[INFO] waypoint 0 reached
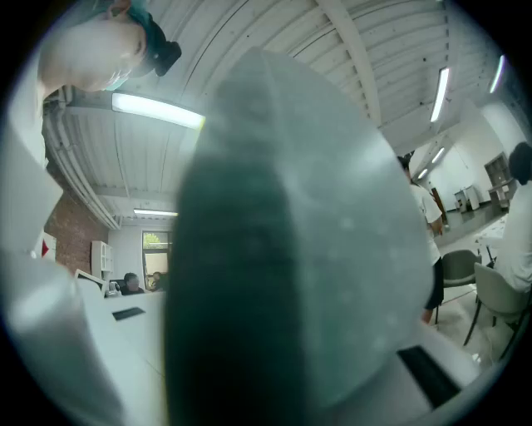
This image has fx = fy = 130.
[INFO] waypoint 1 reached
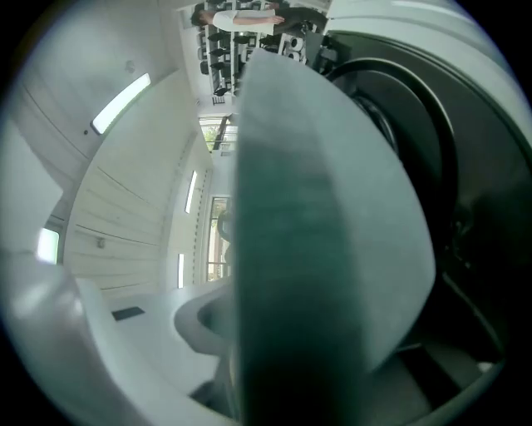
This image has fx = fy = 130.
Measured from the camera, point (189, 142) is 3.05 meters away.
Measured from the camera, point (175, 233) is 2.73 meters away.
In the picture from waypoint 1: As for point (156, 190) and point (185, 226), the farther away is point (185, 226).
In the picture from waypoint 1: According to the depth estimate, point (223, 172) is 5.00 meters from the camera.
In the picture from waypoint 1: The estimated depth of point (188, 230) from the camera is 3.41 meters.
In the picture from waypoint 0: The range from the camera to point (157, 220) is 3.44 meters.
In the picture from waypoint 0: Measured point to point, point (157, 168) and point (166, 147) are 0.58 meters apart.
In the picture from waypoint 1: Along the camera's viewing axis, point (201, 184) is 4.38 meters out.
